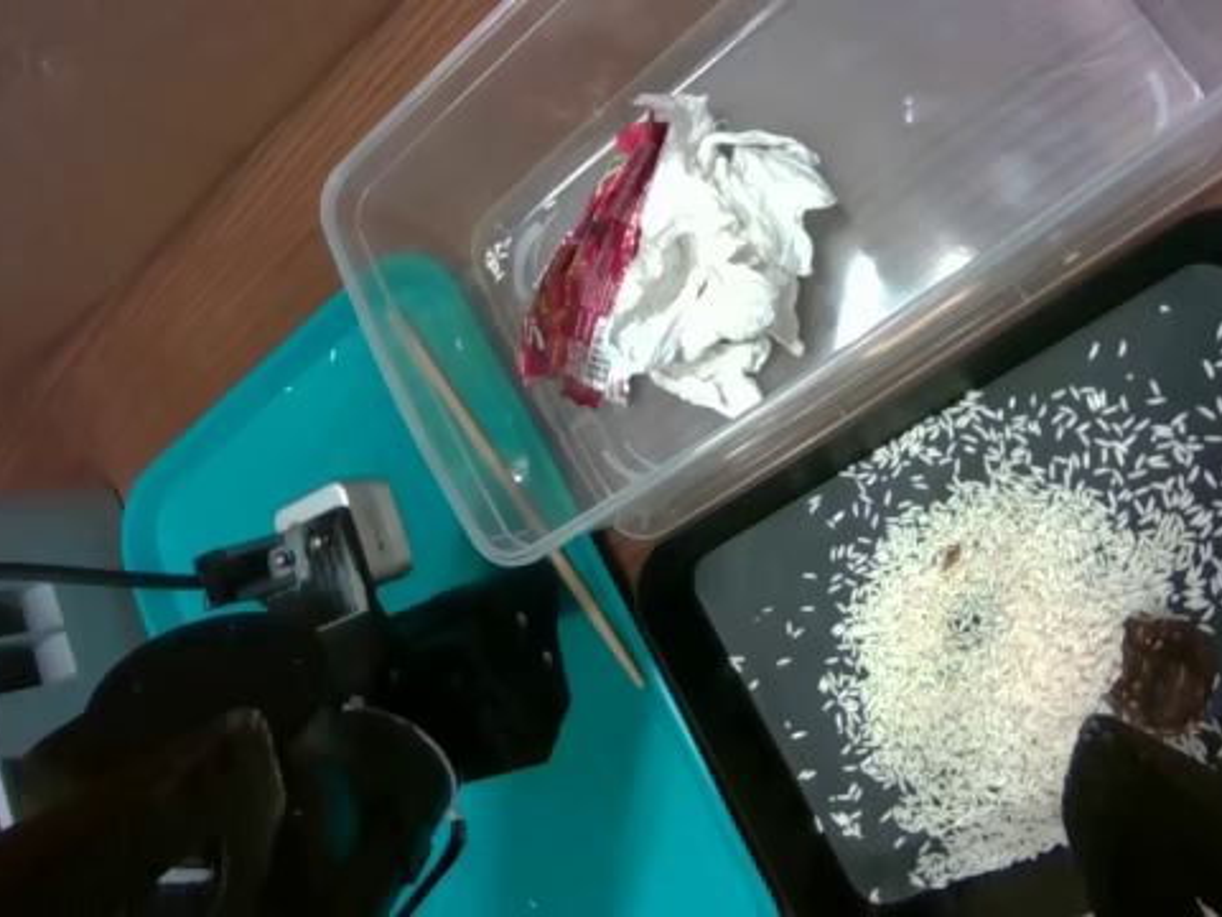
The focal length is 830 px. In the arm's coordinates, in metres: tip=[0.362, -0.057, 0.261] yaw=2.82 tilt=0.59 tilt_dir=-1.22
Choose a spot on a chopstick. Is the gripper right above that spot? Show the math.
Chopstick: pixel (400, 327)
Going straight down, the gripper lands at: (918, 554)
Offset right in the image ~ -0.193 m
Offset up in the image ~ 0.092 m
Image right, in the arm's axes = (cos(yaw), sin(yaw)) = (cos(2.82), sin(2.82)) = (-0.949, 0.316)
Image up, in the arm's axes = (-sin(yaw), cos(yaw)) = (-0.316, -0.949)
Move = offset right * image right + offset up * image up = -0.193 * (-0.949, 0.316) + 0.092 * (-0.316, -0.949) = (0.154, -0.148) m
Goal = tip + move = (0.362, -0.057) + (0.154, -0.148) = (0.516, -0.205) m
Length of the move = sqrt(0.154**2 + (-0.148)**2) = 0.214 m
Lined up (within 0.02 m)? 0.214 >= 0.02, so no
